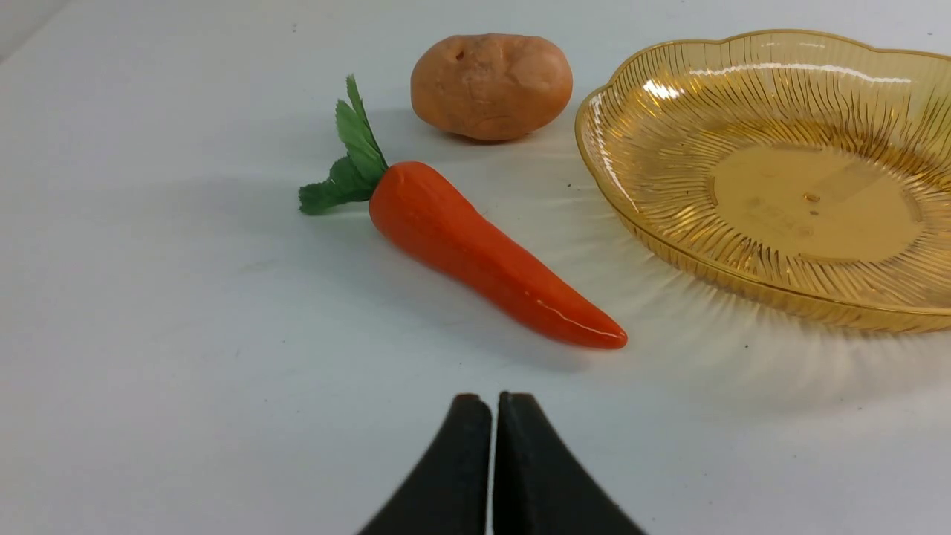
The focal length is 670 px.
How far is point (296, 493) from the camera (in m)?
0.24
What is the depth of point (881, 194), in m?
0.36
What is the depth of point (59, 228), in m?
0.35
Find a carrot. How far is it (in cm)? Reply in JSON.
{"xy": [424, 216], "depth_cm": 30.1}
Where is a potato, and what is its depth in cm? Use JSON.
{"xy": [490, 80], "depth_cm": 36.4}
